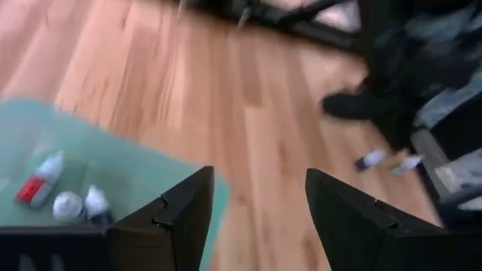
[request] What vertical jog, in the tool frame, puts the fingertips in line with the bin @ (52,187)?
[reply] 0.062 meters down
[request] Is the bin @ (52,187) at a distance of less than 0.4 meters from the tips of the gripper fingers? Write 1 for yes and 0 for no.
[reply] 1
